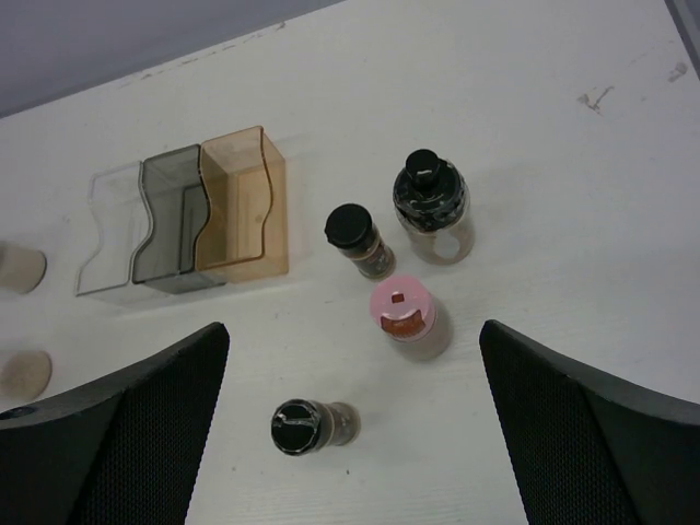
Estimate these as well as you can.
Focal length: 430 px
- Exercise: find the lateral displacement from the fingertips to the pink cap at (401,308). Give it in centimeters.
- Just about 3.4cm to the right.
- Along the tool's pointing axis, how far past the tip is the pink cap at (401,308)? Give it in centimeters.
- Estimated 10.2cm.
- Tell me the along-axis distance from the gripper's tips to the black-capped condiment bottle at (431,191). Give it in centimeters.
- Something like 17.8cm.
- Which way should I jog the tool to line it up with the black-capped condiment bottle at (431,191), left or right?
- That's right.
